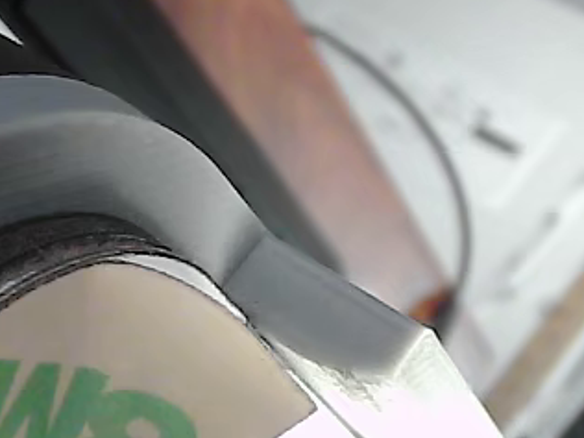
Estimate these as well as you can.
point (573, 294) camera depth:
1.47 m
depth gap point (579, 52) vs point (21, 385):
1.54 m
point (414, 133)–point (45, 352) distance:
1.47 m
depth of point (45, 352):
0.10 m
